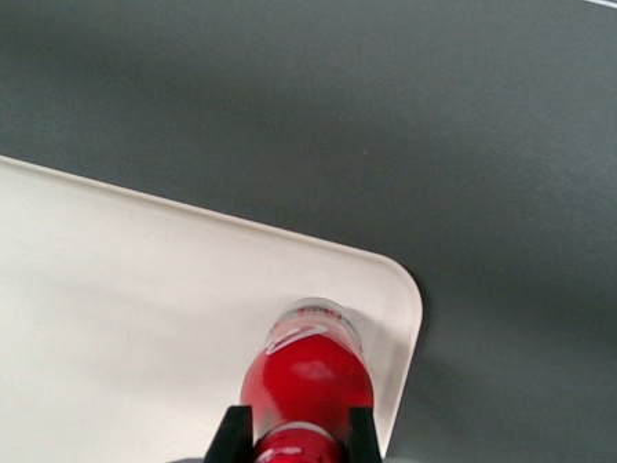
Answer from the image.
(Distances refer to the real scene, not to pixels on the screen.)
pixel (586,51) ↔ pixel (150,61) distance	26.7 cm
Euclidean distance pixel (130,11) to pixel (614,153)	31.2 cm
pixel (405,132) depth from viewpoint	32.4 cm
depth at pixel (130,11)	34.7 cm
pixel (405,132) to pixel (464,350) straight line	13.6 cm
